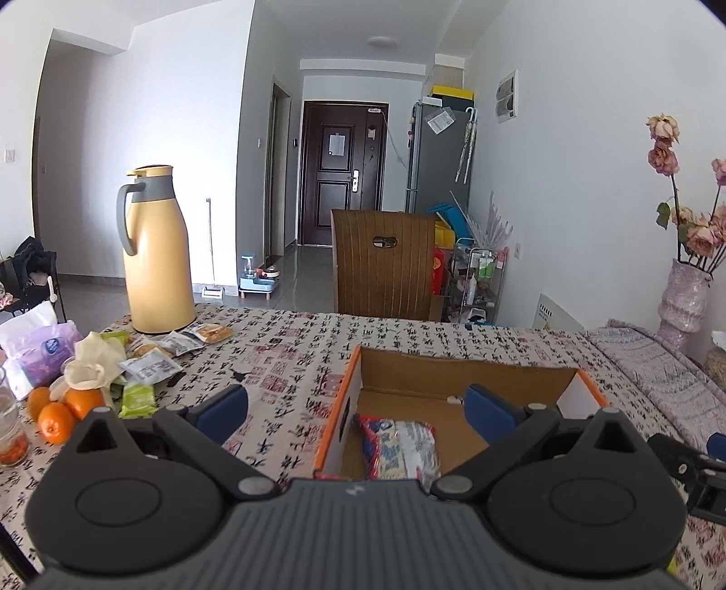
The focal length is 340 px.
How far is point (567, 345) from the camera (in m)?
0.622
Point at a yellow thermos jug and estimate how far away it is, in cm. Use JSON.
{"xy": [154, 254], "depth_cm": 51.6}
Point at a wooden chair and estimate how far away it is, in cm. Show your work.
Position in the image: (386, 267)
Opposite edges: (333, 265), (432, 265)
Apparent span = 432 - 333 = 99 px
Actual span: about 36.6 cm
Distance = focal length * actual span / apparent span = 340 * 36.6 / 99 = 125.7 cm
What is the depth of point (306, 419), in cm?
39.5
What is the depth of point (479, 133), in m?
2.489
